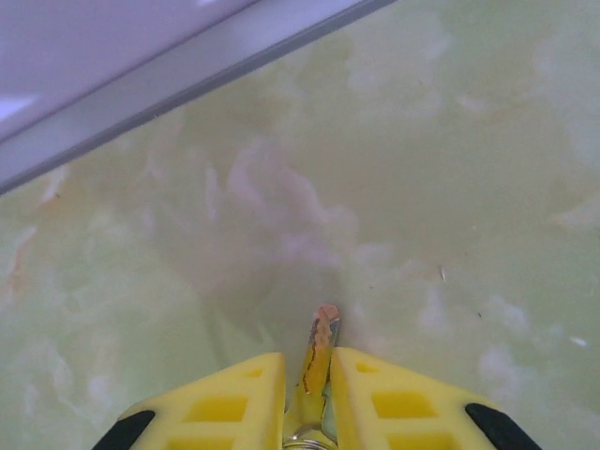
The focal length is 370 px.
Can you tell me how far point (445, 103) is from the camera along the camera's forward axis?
0.09 meters

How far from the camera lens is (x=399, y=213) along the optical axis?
0.09 meters

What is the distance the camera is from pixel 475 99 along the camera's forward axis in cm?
9.1

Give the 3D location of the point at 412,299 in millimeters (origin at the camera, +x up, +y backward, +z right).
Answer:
(-18, -90, 27)

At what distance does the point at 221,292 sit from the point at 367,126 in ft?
0.21

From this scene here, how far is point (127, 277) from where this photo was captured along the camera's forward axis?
0.12 metres

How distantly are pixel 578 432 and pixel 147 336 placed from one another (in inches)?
4.46

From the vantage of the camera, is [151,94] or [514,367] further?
[151,94]

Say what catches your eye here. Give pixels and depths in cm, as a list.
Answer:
- thin key (320, 351): 9.5 cm

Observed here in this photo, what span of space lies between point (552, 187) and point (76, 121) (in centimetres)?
15.5

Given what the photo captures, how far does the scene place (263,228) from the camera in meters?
0.10

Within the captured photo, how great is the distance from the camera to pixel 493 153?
0.09m

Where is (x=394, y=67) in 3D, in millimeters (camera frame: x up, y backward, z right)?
(43, -98, 25)

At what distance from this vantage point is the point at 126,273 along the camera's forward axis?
4.65 inches

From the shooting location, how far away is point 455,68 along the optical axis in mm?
93

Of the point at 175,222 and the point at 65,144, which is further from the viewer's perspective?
the point at 65,144

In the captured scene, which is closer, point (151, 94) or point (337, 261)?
point (337, 261)

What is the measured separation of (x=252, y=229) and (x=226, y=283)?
0.058 feet
